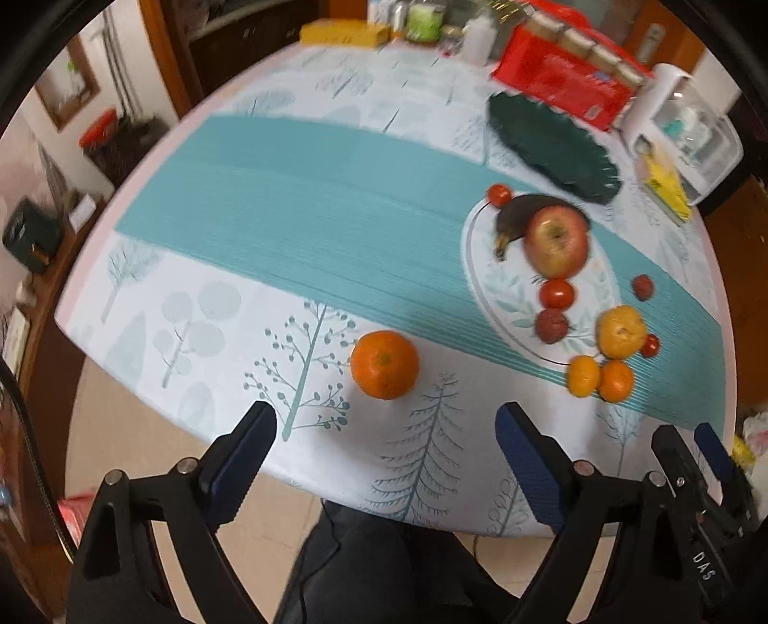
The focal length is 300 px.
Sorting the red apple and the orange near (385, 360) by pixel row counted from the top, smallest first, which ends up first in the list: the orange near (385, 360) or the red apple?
the red apple
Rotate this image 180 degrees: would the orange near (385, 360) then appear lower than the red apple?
no
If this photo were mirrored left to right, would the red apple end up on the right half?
no
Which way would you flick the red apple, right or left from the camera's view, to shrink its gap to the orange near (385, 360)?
left
